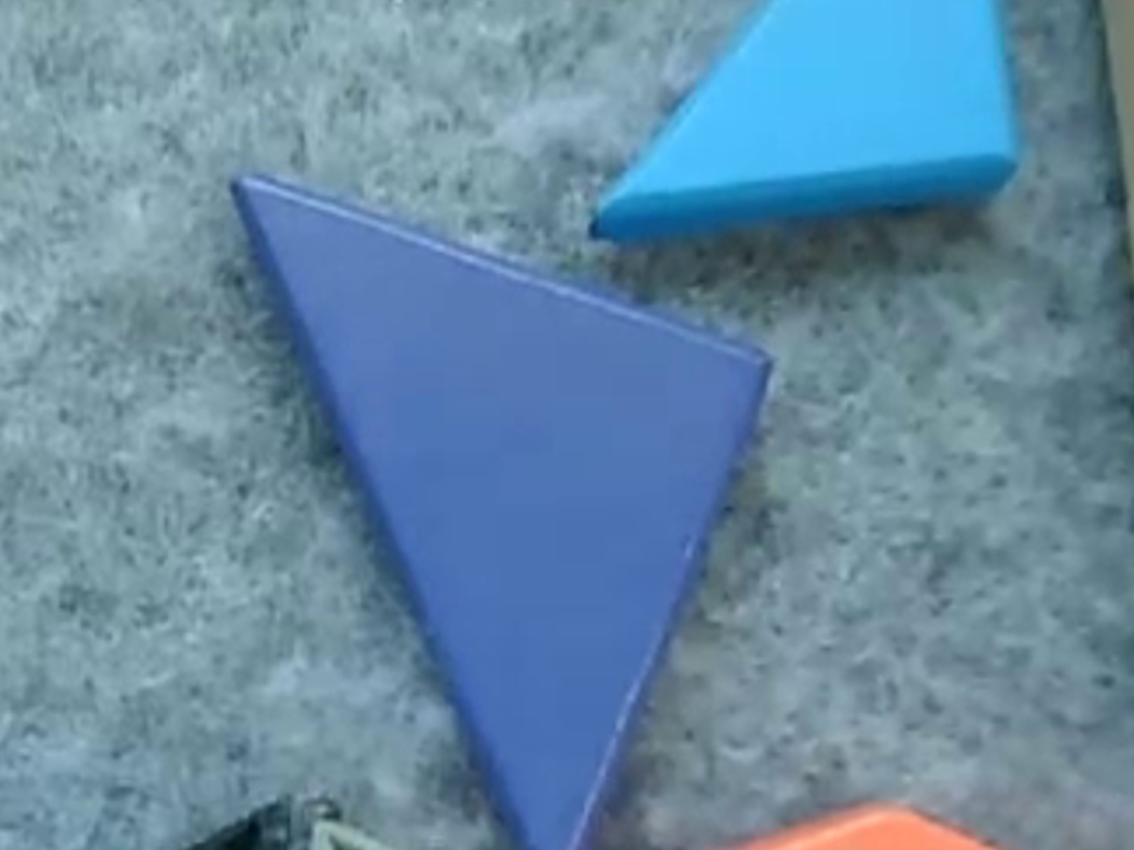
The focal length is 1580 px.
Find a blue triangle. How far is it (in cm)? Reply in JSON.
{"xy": [540, 428], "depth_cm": 12.6}
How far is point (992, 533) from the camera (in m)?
0.132
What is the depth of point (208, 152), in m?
0.140
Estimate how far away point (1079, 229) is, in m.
0.134
